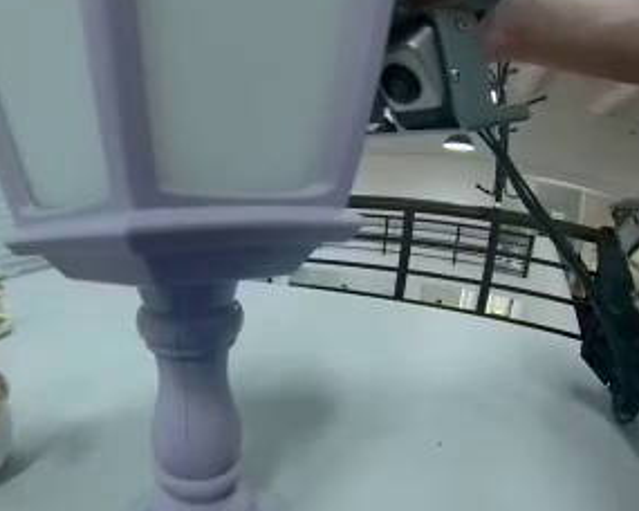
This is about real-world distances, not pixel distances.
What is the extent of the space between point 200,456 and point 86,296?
1.617 ft

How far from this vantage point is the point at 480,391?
239mm

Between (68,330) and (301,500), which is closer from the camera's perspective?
(301,500)

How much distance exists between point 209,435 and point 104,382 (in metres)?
0.20

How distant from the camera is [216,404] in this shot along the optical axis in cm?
5.2

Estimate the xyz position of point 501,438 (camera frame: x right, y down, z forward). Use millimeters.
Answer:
(113, 97, 181)

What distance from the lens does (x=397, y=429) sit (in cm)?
17.9

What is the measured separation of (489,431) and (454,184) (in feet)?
13.41

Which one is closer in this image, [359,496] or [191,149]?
[191,149]

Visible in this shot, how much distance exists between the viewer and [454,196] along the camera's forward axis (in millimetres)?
3928

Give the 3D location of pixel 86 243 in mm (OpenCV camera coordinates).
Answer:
(-29, -3, 38)

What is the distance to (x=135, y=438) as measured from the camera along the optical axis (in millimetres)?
137

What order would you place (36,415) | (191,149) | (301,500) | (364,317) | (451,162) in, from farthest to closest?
(451,162), (364,317), (36,415), (301,500), (191,149)

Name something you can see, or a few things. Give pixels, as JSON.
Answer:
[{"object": "lilac lantern-shaped lamp", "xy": [164, 41]}]

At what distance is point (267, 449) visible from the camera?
0.15 metres

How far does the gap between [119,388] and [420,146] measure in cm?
427.3

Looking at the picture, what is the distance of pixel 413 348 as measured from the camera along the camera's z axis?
31.1cm

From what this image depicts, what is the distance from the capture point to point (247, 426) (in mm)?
162
